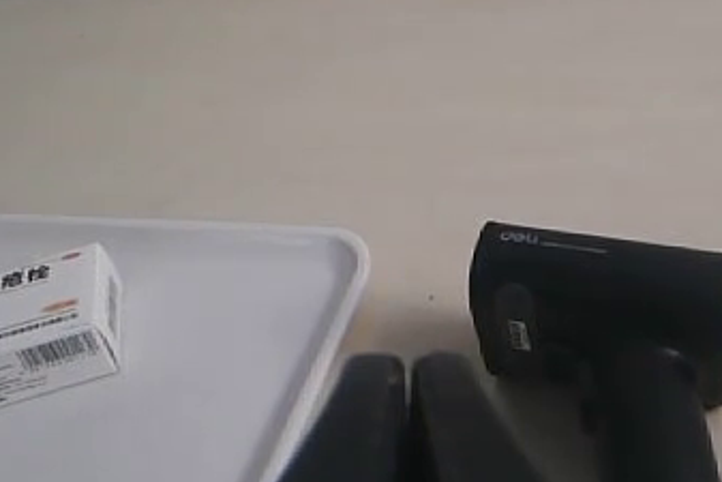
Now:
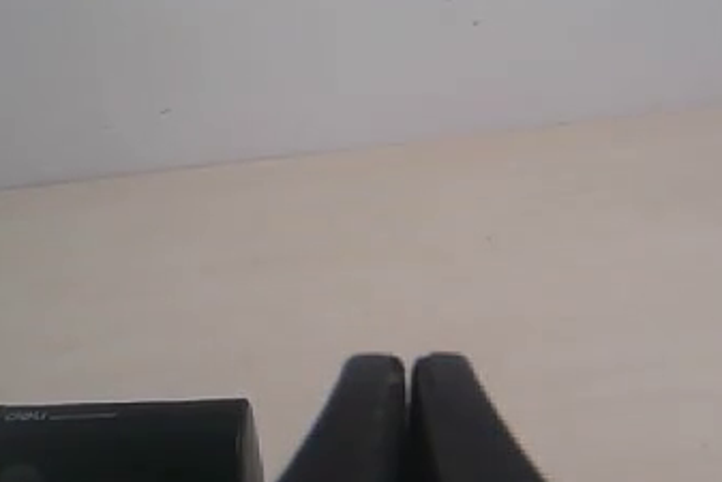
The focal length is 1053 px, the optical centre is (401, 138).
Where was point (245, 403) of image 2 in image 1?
out of view
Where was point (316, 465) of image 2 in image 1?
on the gripper
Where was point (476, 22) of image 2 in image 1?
out of view
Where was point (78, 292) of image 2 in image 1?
[534, 94]
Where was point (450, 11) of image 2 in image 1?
out of view
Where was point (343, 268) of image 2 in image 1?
out of view
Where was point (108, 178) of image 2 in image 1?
out of view
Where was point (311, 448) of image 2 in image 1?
on the gripper
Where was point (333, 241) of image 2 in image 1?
out of view
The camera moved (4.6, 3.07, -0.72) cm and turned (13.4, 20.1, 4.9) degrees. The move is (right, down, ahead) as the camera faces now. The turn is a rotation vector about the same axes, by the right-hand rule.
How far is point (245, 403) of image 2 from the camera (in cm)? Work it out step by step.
In image 1: out of view, so can't triangulate
Depth ≈ 36.7 cm
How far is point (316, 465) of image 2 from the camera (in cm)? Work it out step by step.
In image 1: it moves with the camera, so can't triangulate
Depth ≈ 9.0 cm
